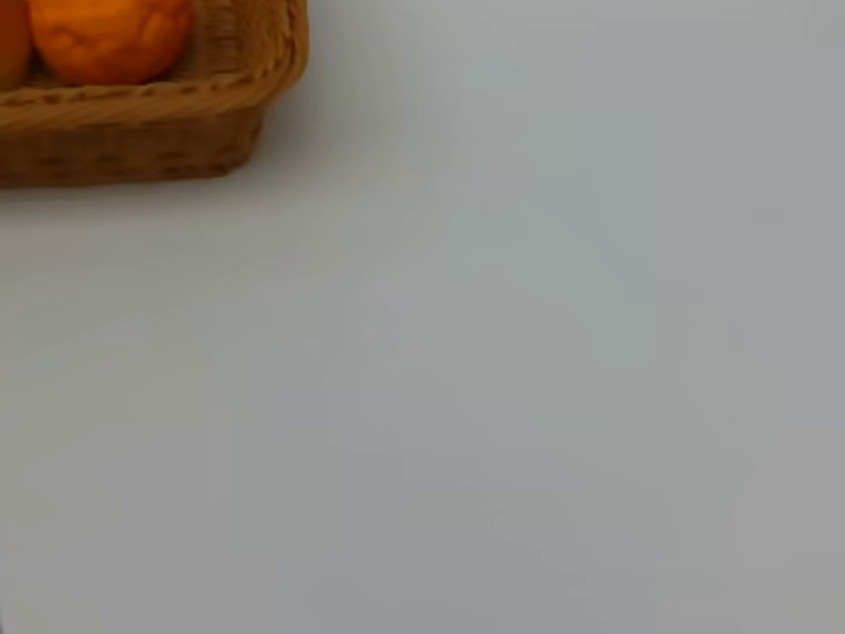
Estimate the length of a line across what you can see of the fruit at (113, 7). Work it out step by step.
Physical size ≈ 6.8 cm
Edge pixels: (30, 7), (190, 7)
Size in pixels = 190 - 30 = 160 px
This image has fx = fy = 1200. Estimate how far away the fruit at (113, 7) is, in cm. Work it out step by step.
Distance from the camera = focal length × physical size / size in pixels = 1200 × 6.8 / 160 = 51.0 cm
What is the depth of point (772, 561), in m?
0.407
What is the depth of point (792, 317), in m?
0.477
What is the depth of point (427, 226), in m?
0.513
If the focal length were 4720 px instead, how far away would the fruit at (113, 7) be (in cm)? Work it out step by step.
Distance from the camera = focal length × physical size / size in pixels = 4720 × 6.8 / 160 = 200.6 cm
